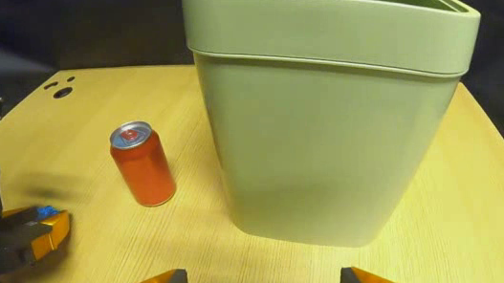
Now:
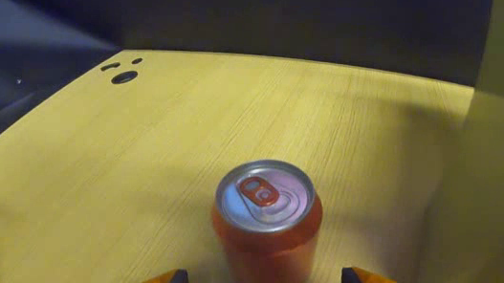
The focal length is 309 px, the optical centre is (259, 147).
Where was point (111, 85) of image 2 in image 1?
[53, 100]
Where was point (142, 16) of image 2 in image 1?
[70, 44]
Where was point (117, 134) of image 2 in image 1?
[62, 132]
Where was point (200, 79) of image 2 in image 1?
[115, 88]
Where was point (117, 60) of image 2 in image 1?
[55, 80]
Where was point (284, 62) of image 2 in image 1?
[175, 68]
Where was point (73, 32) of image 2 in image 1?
[18, 59]
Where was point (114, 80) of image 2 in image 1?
[55, 96]
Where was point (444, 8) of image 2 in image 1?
hidden
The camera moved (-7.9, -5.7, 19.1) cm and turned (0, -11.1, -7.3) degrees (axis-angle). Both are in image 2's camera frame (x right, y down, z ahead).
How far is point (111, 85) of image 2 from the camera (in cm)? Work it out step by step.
In image 1: (53, 100)
Lens distortion: too large to triangulate
Depth ≈ 53.7 cm
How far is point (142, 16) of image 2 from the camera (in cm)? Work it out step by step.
In image 1: (70, 44)
Lens distortion: too large to triangulate
Depth ≈ 51.8 cm
